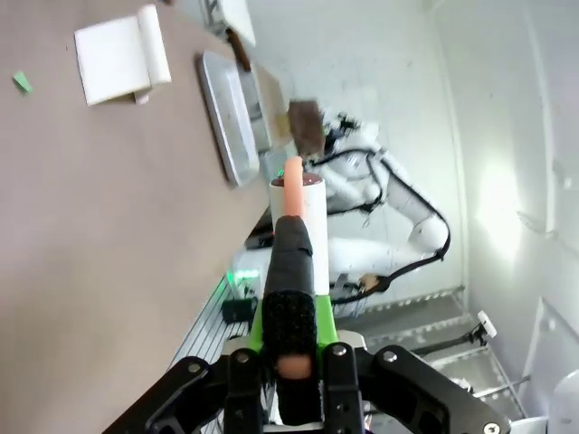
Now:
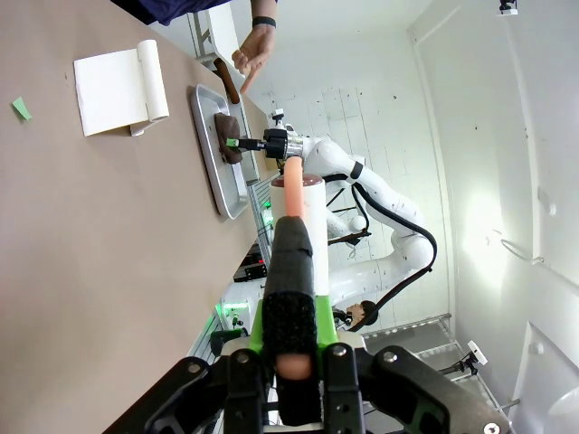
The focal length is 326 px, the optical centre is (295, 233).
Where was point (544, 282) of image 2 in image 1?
[557, 257]
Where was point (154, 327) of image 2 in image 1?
[160, 293]
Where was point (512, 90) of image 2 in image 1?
[527, 62]
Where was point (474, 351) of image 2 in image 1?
[483, 322]
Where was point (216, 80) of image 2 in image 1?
[226, 49]
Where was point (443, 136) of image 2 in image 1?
[458, 105]
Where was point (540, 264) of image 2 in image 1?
[554, 238]
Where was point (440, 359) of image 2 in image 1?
[451, 331]
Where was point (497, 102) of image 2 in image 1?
[512, 73]
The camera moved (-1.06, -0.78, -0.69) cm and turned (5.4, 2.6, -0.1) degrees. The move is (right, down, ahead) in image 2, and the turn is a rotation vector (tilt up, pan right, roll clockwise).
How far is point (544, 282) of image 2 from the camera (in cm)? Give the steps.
Same point in image 1: (557, 257)
Lens distortion: too large to triangulate
Estimated depth ≈ 197.3 cm
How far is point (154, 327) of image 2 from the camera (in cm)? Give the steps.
Same point in image 1: (160, 293)
Lens distortion: too large to triangulate
Estimated depth ≈ 41.3 cm
